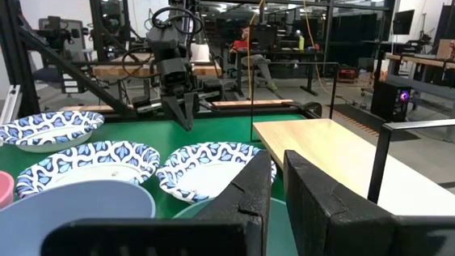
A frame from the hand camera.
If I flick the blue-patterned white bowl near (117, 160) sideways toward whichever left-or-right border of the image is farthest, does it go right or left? right
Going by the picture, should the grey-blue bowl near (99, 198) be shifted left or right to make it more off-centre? left
